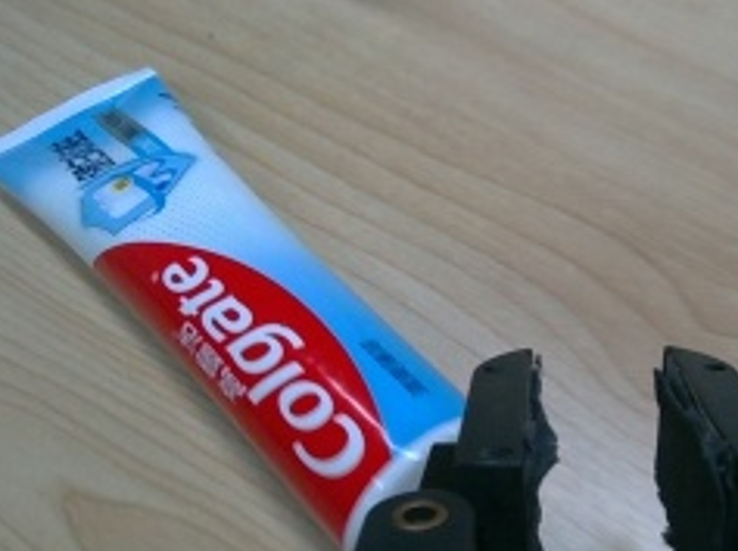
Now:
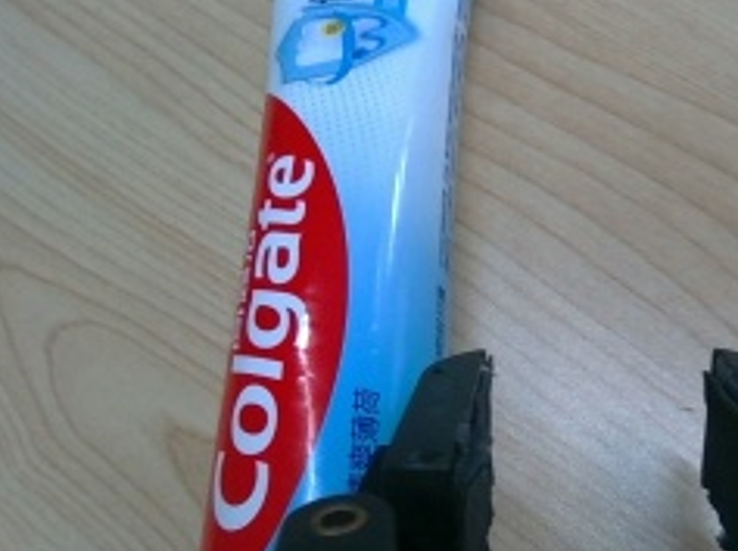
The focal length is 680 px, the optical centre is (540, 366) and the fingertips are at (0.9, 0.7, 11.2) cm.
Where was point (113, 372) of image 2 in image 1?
[16, 444]
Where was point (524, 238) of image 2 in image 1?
[389, 313]
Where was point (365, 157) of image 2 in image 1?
[245, 234]
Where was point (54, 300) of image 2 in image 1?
out of view
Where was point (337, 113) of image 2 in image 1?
[184, 223]
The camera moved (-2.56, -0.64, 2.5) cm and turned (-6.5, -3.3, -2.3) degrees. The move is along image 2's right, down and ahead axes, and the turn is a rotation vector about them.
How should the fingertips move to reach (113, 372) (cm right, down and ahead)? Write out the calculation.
Match in image 1: (16, 444)
Lens distortion: small
With the camera's turn undone = (16, 444) rotated by (6.5, 3.3, 2.3) degrees = (77, 346)
Parallax in x = 77 − 113 = -36 px
Pixels from centre = 77 − 540 = -463 px
Depth = (focal length × move right − pixels from centre × move ahead) ÷ parallax = (680 × (-2.56) − (-463) × 2.5) ÷ (-36) = (-1740.8 − (-1157.5)) ÷ (-36) = -583.3 ÷ (-36) = 16.2 cm
Right of the camera = (x − centre x) × depth ÷ focal length = (113 − 540) × 16.2 ÷ 680 = -10.2 cm
Down from the camera = (y − centre y) × depth ÷ focal length = (372 − 366) × 16.2 ÷ 680 = 0.1 cm
Offset = (right, down, depth) − fingertips = (-10.2, 0.1, 16.2) − (0.9, 0.7, 11.2) = (-11.1, -0.6, 5.0) cm
Between the fingers? no
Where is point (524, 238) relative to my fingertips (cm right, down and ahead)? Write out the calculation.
Match in image 1: (389, 313)
Lens distortion: small
With the camera's turn undone = (389, 313) rotated by (6.5, 3.3, 2.3) degrees = (431, 230)
Parallax in x = 431 − 524 = -93 px
Pixels from centre = 431 − 540 = -109 px
Depth = (focal length × move right − pixels from centre × move ahead) ÷ parallax = (680 × (-2.56) − (-109) × 2.5) ÷ (-93) = (-1740.8 − (-272.5)) ÷ (-93) = -1468.3 ÷ (-93) = 15.8 cm
Right of the camera = (x − centre x) × depth ÷ focal length = (524 − 540) × 15.8 ÷ 680 = -0.4 cm
Down from the camera = (y − centre y) × depth ÷ focal length = (238 − 366) × 15.8 ÷ 680 = -3.0 cm
Offset = (right, down, depth) − fingertips = (-0.4, -3.0, 15.8) − (0.9, 0.7, 11.2) = (-1.3, -3.7, 4.6) cm
Between the fingers? no
